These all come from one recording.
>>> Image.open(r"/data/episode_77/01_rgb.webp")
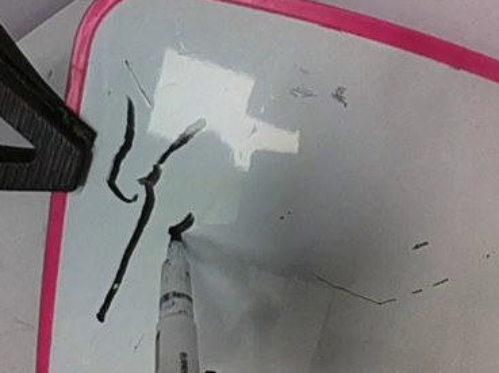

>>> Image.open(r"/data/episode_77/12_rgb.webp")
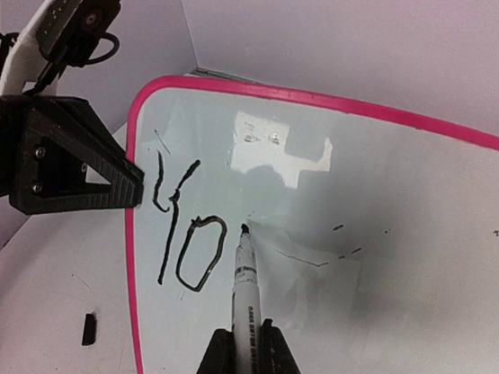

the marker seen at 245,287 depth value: 10 cm
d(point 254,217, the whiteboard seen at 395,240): 7 cm
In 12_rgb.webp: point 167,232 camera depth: 16 cm
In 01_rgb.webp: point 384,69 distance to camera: 12 cm
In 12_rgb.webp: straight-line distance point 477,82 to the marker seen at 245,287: 46 cm
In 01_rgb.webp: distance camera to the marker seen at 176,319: 10 cm
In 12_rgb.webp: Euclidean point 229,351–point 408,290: 9 cm
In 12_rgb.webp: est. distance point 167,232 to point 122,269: 26 cm
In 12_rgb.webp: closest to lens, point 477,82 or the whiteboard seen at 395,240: the whiteboard seen at 395,240
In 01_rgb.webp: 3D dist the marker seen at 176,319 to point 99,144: 6 cm
